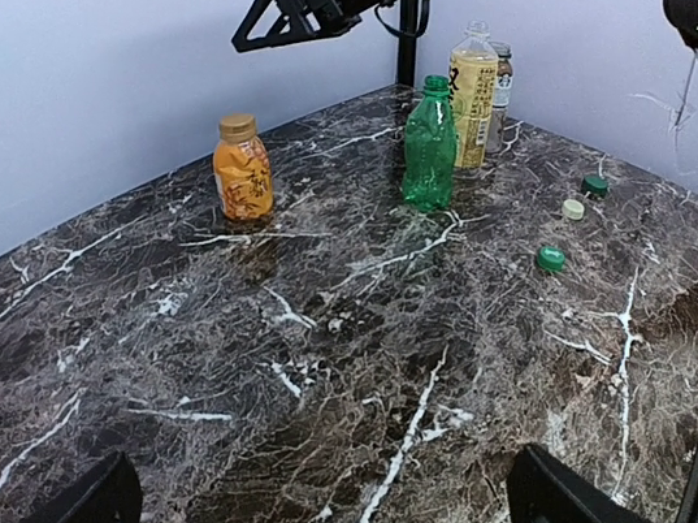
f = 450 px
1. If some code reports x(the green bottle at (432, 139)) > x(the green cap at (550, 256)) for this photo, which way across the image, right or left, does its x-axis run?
left
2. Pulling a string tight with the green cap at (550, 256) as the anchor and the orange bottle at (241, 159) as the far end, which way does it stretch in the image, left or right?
left
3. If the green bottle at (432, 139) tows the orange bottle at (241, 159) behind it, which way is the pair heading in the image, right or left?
right
